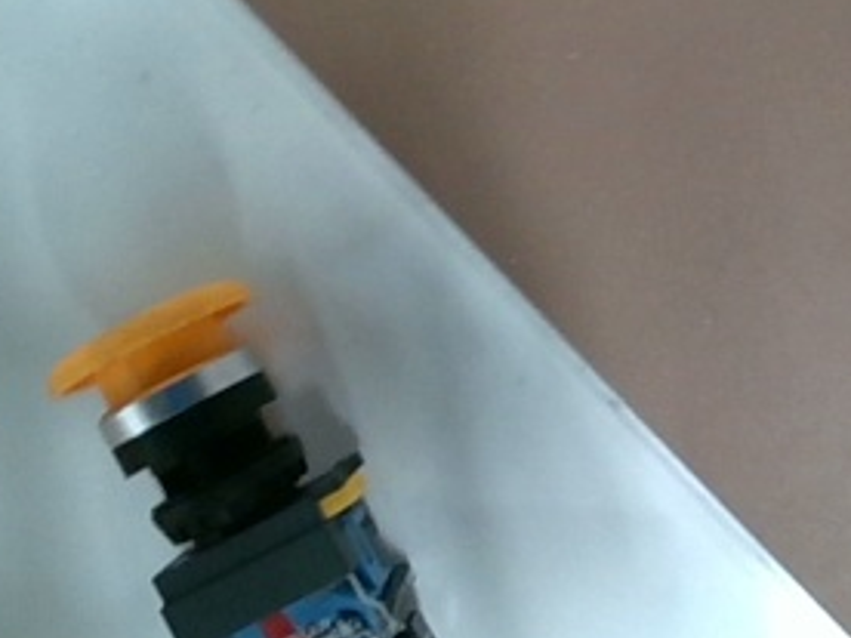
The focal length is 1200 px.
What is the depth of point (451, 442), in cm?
23.7
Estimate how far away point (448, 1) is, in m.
0.445
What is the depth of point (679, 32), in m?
0.438
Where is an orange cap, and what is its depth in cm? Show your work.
Position in the image: (180, 337)
Edges: (57, 397), (248, 302)
Size in pixels = sqrt((248 - 57)**2 + (397 - 302)**2) = 213 px
True size ~ 3.8 cm
Depth = focal length * true size / size in pixels = 1200 * 3.8 / 213 = 21.4 cm
